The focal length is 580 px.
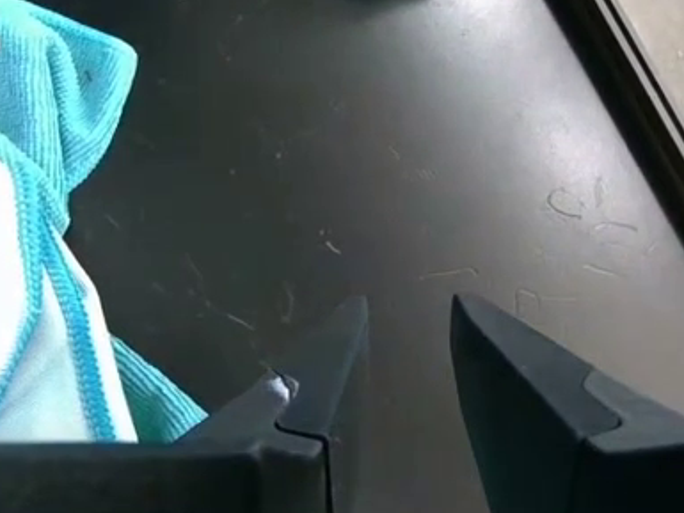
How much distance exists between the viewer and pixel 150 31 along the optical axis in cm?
24.7

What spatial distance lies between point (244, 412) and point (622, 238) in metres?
0.304

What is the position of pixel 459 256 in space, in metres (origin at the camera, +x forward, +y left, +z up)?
(0.276, -0.056, 0.000)

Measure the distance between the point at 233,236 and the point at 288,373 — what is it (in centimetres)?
17.3

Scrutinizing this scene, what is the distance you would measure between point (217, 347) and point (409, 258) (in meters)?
0.094

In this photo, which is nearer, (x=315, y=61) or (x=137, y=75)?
(x=137, y=75)

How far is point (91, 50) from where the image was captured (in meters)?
0.226

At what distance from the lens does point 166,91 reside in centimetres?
24.4

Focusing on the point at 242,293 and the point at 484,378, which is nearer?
the point at 484,378

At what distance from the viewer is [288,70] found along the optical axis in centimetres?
26.6

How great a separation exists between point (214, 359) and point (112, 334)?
3.8cm

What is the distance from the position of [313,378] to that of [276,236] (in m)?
0.179

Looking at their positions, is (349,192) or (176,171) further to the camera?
(349,192)

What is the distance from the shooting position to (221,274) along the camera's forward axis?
23.6 cm

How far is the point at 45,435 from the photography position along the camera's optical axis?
0.162 metres

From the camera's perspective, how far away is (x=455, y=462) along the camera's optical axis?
25.3 cm

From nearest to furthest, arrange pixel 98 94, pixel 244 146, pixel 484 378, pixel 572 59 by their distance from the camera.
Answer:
1. pixel 484 378
2. pixel 98 94
3. pixel 244 146
4. pixel 572 59

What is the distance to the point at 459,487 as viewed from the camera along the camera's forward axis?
0.252m

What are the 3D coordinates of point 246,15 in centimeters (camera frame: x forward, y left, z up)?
(26.5, 4.4, 11.2)

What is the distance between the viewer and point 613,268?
1.014ft

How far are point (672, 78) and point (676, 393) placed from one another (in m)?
1.689

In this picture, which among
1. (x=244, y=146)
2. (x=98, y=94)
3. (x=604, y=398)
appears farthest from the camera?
(x=244, y=146)

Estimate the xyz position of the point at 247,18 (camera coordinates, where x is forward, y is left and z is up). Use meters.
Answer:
(0.265, 0.044, 0.111)
